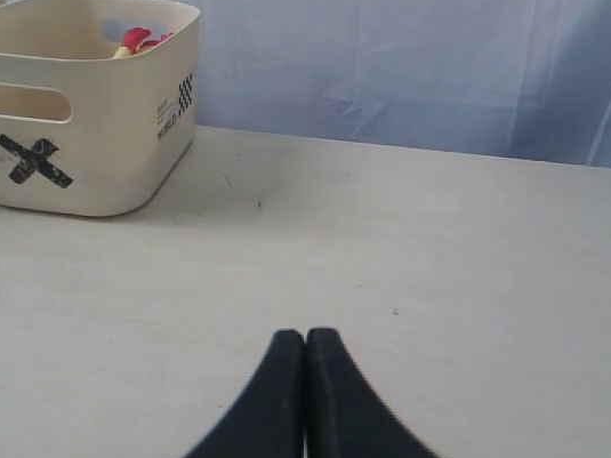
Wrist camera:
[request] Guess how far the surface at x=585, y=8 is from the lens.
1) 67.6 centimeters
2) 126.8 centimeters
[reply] 1)
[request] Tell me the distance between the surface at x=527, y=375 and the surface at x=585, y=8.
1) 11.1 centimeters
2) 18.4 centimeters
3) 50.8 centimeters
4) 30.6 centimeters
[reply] 3)
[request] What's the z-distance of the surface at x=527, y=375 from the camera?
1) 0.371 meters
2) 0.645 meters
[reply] 1)
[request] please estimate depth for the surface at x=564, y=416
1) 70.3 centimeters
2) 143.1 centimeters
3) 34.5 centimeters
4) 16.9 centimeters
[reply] 3)
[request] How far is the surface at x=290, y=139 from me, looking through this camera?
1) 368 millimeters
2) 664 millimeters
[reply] 2)
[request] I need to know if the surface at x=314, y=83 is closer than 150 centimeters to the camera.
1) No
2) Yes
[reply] 2)
